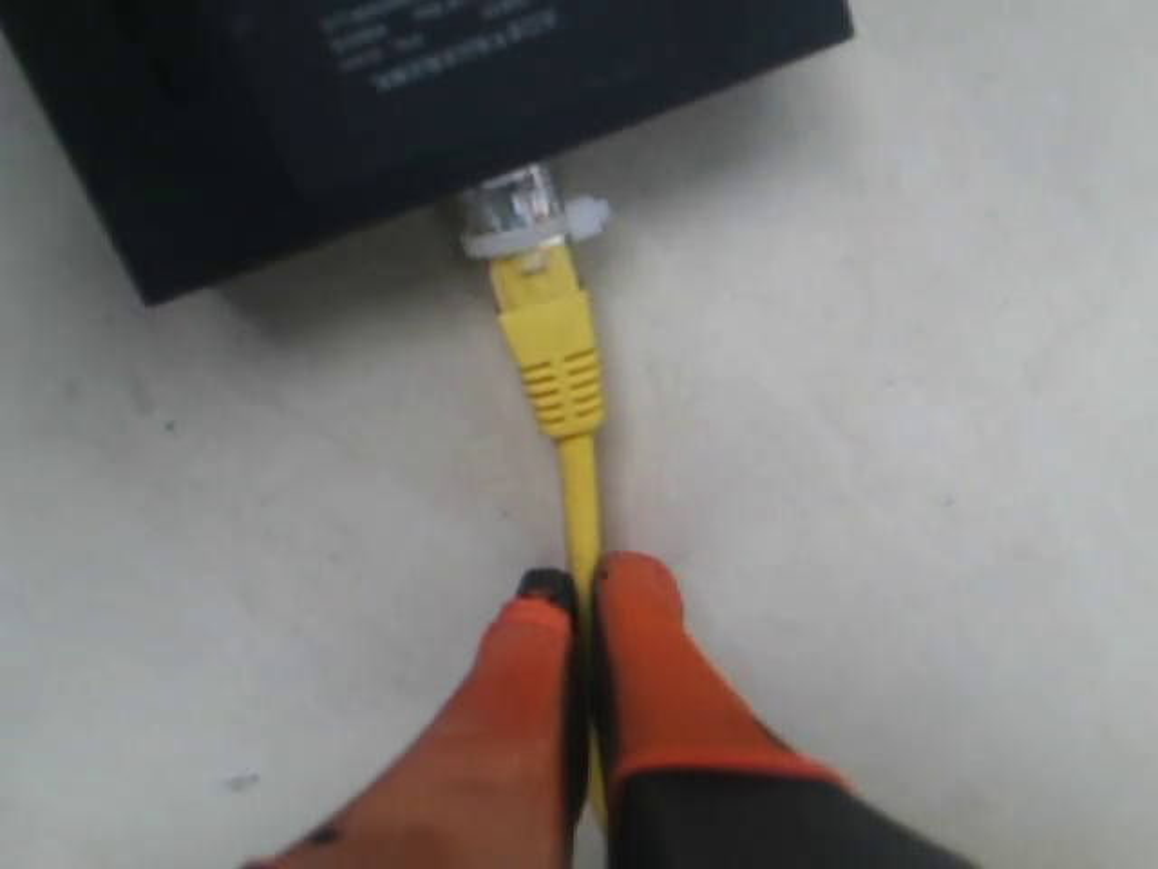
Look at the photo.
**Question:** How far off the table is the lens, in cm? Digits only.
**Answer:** 12.3

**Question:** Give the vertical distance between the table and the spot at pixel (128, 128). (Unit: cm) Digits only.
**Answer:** 2.4

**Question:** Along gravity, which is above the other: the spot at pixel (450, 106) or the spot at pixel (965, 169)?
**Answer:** spot at pixel (450, 106)

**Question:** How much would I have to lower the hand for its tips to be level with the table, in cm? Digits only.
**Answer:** 1.8

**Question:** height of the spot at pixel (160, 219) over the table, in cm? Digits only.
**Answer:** 2.4

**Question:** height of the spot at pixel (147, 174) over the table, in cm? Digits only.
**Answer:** 2.4

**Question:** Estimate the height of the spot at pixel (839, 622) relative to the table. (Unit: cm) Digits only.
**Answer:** 0.0

